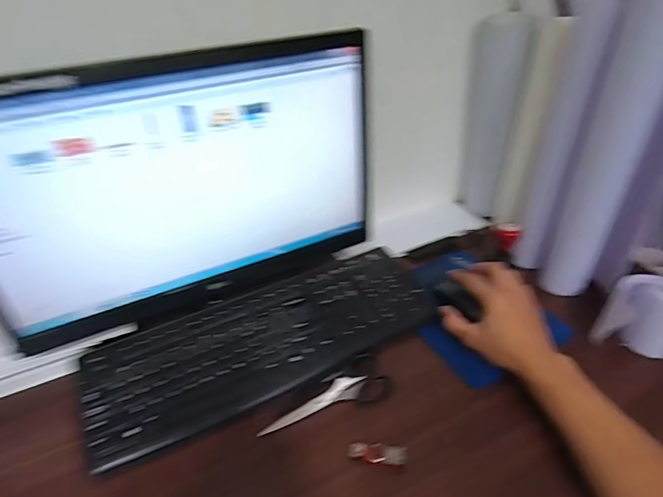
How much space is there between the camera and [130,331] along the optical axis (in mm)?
547

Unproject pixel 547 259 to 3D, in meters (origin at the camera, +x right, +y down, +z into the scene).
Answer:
(0.324, 0.017, 0.658)

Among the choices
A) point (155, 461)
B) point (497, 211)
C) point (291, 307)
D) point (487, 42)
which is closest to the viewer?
point (155, 461)

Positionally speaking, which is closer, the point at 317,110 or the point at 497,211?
the point at 317,110

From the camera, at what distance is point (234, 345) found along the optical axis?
541 millimetres

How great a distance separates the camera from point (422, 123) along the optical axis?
33.33 inches

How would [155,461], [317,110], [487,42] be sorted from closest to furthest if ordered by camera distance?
[155,461] → [317,110] → [487,42]

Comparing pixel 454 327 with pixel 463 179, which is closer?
pixel 454 327

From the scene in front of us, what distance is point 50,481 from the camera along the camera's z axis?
0.57m

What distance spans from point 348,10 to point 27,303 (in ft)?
2.38

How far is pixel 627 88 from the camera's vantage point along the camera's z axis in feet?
1.62

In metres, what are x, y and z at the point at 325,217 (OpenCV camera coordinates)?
(-0.008, -0.041, 0.587)

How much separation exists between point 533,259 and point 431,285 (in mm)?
170

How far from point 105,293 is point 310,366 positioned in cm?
24.8

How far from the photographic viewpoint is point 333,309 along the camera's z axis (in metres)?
0.59

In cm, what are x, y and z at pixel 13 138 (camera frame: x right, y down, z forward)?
(-27.5, -9.5, 38.0)

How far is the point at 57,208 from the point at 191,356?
219 mm

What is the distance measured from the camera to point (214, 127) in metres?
0.46

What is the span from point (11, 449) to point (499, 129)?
821 mm

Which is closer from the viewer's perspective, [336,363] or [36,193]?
[36,193]

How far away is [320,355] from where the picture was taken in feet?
1.75

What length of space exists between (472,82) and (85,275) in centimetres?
62.6

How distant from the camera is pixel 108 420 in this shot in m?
0.46
